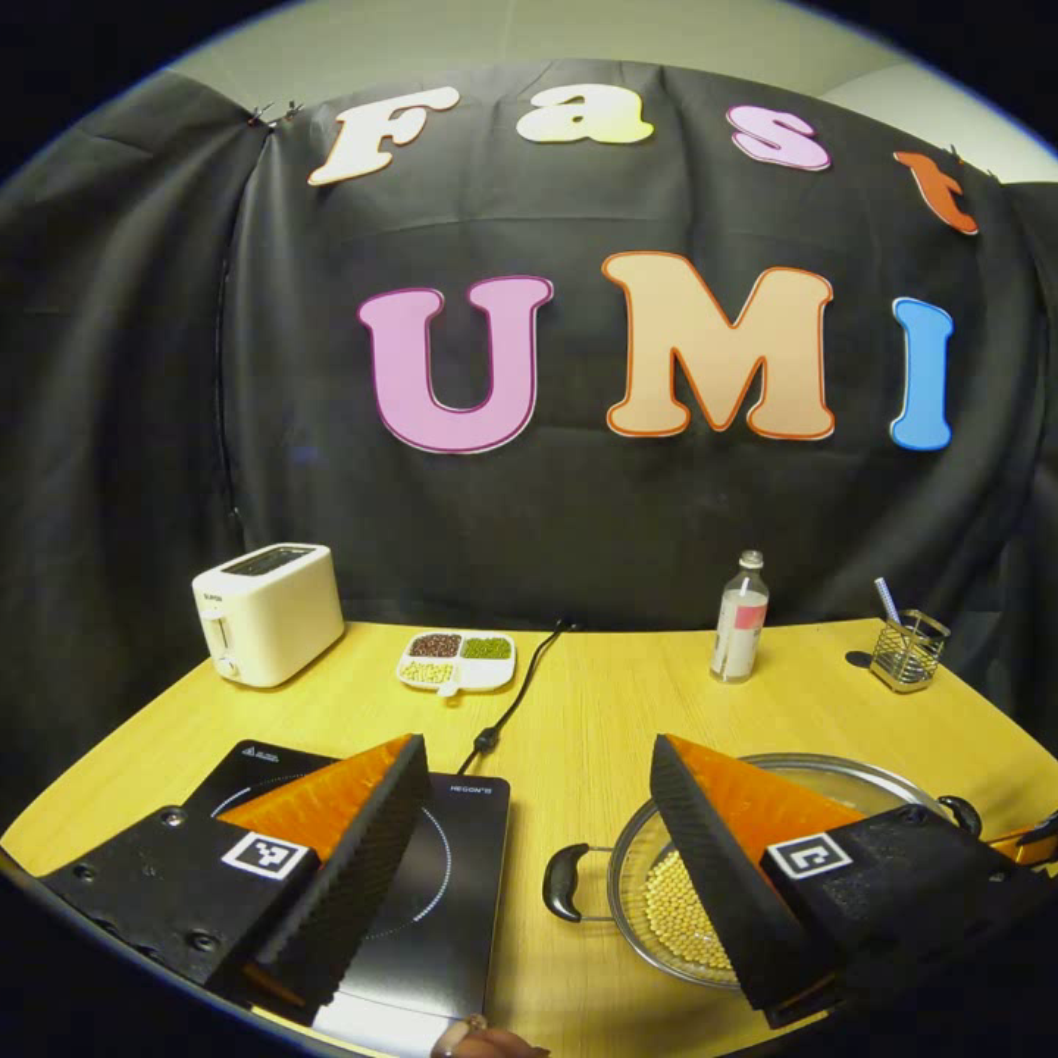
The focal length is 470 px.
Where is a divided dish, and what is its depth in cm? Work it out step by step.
Pixel: (457, 661)
Opposite edges: (398, 664), (515, 664)
Size in pixels = 515 - 398 = 117 px
Actual size ≈ 15.3 cm
Depth = focal length · actual size / size in pixels = 470 · 15.3 / 117 = 61.5 cm
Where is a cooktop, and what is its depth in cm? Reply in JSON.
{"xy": [438, 882], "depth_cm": 22.5}
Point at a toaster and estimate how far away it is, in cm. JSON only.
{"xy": [266, 613], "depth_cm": 51.0}
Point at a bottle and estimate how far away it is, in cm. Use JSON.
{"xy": [741, 617], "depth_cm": 52.7}
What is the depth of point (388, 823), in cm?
9.6
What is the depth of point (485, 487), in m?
0.695
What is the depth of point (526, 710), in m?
0.506
